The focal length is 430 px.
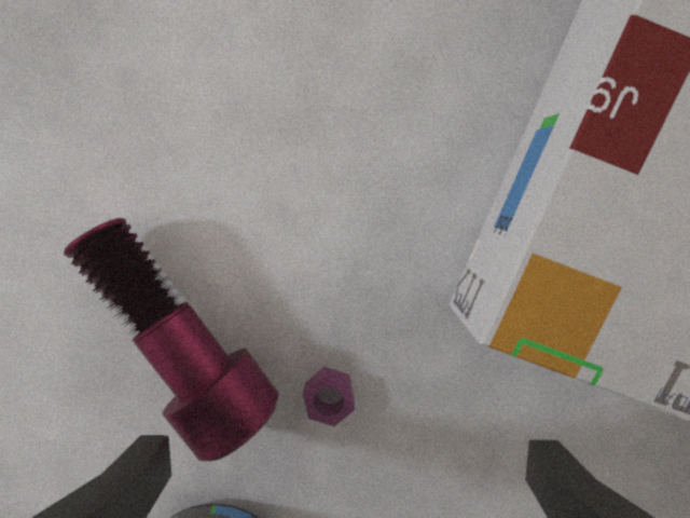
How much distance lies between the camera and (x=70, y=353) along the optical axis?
15.1cm

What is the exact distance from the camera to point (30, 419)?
15.6cm

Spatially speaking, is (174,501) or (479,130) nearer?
(479,130)

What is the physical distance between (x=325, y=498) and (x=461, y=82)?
0.503 ft

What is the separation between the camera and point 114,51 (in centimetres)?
13.2

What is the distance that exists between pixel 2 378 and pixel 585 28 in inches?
8.63

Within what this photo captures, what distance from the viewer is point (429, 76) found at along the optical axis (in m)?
0.132

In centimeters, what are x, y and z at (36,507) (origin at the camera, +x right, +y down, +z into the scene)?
(-11.8, 9.5, 16.3)

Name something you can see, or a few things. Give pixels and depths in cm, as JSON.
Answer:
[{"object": "nut", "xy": [326, 409], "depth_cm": 14.9}, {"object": "bolt", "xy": [177, 345], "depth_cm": 12.4}]

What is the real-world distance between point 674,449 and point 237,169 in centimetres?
18.3

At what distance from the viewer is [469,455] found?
0.511 ft

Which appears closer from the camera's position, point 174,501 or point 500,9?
point 500,9

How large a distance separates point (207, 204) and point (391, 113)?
0.218 feet

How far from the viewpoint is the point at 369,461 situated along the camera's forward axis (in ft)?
0.515

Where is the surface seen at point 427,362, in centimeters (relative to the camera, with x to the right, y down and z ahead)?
(2.9, 3.6, 14.9)

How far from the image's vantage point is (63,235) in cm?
14.3

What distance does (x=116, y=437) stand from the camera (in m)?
0.157
